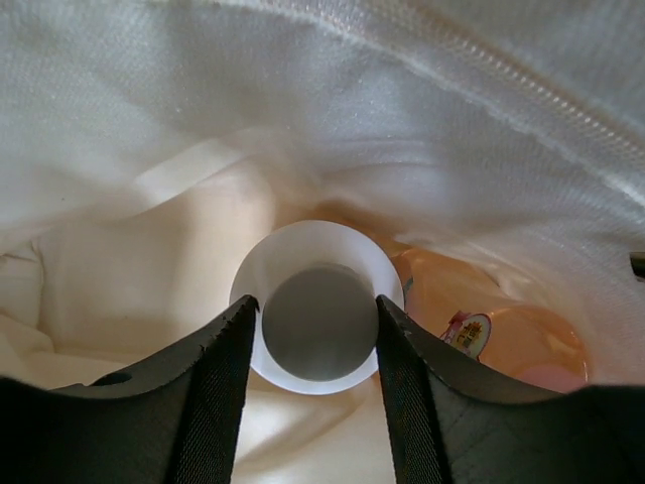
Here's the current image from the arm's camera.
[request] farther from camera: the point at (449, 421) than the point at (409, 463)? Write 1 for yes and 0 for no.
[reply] 0
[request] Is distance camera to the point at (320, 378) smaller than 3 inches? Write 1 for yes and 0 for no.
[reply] 0
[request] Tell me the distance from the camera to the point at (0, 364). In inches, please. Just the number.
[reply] 8.1
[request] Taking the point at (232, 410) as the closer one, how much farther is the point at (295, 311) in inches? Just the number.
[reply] 0.9
